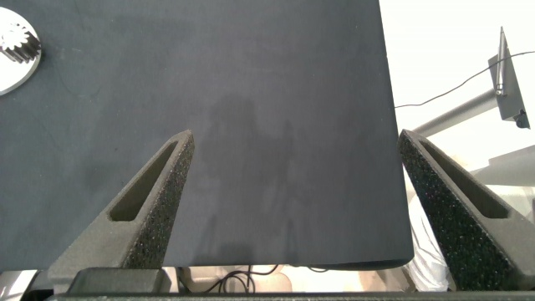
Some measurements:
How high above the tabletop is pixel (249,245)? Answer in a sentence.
It's 0.000 m up.
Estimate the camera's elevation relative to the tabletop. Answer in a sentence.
It's 0.361 m up.
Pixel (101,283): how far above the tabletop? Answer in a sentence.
It's 0.291 m up.
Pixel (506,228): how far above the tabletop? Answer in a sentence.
It's 0.296 m up.
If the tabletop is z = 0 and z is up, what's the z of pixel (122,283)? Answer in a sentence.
Its height is 0.292 m.
